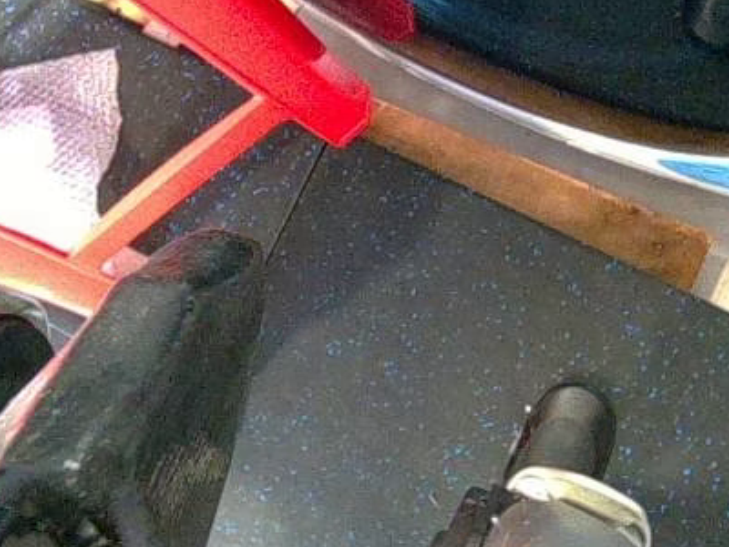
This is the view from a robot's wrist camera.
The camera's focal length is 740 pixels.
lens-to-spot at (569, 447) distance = 585 millimeters
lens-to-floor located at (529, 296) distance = 621 millimeters
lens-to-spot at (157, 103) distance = 699 millimeters
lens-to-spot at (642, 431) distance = 599 millimeters
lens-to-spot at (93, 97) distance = 711 millimeters
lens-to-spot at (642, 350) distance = 600 millimeters
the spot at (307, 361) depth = 661 millimeters
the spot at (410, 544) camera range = 634 millimeters
